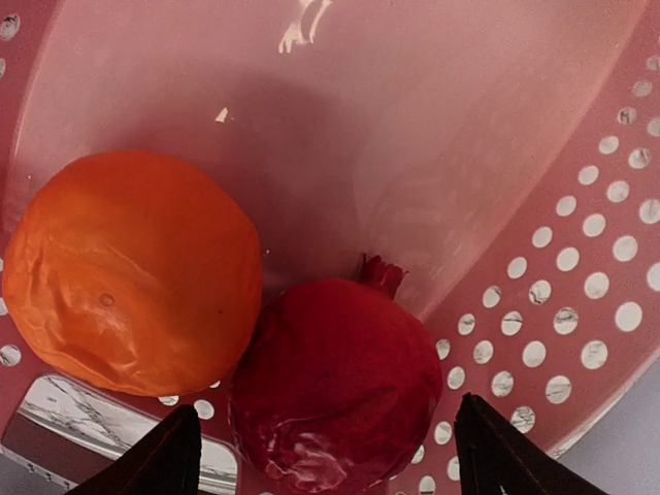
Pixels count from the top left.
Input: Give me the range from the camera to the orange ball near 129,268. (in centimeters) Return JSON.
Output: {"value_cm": 6.6}
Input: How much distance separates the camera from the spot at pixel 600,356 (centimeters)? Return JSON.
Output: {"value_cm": 7.7}
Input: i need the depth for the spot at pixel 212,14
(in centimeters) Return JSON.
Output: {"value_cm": 9.2}
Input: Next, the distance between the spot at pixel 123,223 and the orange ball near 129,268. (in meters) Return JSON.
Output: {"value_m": 0.009}
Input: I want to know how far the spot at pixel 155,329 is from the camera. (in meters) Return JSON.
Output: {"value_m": 0.073}
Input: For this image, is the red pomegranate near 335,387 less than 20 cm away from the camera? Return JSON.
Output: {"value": true}
